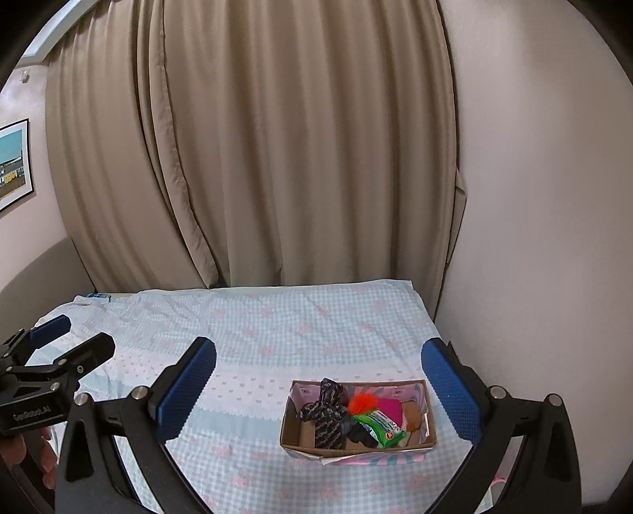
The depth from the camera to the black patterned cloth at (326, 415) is 44 cm.
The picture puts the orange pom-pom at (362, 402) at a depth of 48 cm.
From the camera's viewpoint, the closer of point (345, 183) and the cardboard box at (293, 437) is the cardboard box at (293, 437).
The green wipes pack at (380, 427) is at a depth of 39 cm.
